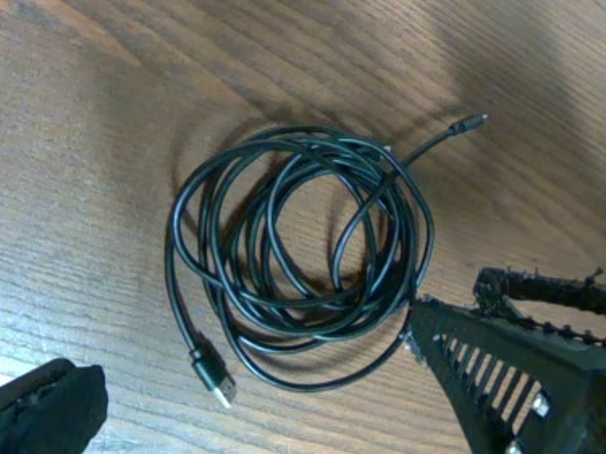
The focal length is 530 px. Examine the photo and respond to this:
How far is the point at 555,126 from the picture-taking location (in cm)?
37.7

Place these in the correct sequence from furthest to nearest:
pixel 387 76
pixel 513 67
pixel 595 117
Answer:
1. pixel 595 117
2. pixel 513 67
3. pixel 387 76

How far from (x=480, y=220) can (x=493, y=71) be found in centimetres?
10.6

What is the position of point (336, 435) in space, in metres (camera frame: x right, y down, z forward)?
(0.021, 0.124, 0.317)

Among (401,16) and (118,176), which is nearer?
(118,176)

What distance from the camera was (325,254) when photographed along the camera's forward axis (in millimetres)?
313

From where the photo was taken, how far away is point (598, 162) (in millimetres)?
394

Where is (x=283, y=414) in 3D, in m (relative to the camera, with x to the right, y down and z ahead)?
(-0.010, 0.106, 0.305)

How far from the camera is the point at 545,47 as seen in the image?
0.373 m

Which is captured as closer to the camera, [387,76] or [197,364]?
[197,364]

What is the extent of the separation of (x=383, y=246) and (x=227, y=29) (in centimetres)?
15.4

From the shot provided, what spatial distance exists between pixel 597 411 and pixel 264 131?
0.777ft

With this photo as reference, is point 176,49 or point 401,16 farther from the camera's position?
point 401,16

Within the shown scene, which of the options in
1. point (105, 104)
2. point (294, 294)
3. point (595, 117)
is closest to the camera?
point (105, 104)

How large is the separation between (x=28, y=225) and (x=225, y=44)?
13.6cm

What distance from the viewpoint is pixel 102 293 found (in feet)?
0.889

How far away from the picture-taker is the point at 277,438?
30.4 cm

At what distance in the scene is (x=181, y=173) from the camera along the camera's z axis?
0.283 meters

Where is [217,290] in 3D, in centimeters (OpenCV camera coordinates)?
(-4.5, 3.3, 28.7)

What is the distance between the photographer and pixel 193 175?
10.93 inches

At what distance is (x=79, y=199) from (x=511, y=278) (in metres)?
0.208

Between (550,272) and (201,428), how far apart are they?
263mm

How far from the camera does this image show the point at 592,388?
8.8 cm
